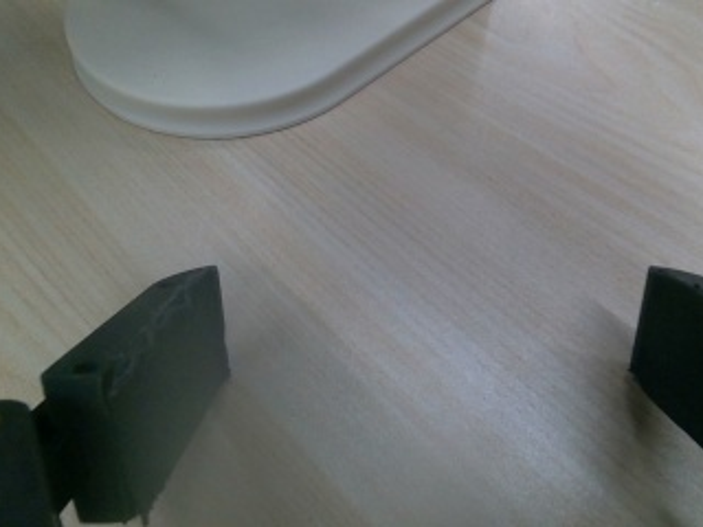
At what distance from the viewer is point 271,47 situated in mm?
141

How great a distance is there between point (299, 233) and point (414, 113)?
0.164 feet

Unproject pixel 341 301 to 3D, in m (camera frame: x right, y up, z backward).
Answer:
(-0.002, -0.009, -0.110)

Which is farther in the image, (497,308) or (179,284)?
(497,308)

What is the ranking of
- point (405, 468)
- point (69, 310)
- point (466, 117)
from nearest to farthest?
point (405, 468)
point (69, 310)
point (466, 117)

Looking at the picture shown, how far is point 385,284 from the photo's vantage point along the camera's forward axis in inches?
4.38

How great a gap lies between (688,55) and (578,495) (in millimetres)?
137

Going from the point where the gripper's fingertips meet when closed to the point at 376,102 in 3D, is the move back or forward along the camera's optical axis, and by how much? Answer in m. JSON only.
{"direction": "forward", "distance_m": 0.028}

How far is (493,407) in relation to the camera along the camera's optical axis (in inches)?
3.80

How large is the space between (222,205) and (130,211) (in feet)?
0.077

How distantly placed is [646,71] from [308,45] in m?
0.103

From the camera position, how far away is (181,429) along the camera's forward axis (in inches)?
2.99

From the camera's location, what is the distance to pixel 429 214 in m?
0.120

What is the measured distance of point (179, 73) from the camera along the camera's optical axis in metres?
0.138

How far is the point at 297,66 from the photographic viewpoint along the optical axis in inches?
5.38

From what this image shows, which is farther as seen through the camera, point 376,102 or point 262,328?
point 376,102

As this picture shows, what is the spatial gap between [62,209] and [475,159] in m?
0.108

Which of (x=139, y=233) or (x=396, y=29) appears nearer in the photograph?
(x=139, y=233)

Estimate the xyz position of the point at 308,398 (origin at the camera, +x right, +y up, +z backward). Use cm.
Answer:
(-0.9, -2.8, -10.0)

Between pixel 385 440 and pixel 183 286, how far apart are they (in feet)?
0.162

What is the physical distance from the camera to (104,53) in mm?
144

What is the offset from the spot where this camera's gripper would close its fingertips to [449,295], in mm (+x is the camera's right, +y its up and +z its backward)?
(6, -1, 3)

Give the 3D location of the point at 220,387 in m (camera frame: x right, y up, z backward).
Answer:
(-0.027, -0.026, -0.103)

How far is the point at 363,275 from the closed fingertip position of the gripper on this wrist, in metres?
0.015

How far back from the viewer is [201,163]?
132 millimetres

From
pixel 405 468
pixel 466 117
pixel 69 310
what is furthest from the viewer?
pixel 466 117

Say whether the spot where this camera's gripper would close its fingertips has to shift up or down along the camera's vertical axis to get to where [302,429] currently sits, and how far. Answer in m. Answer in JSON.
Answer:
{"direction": "down", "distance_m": 0.027}
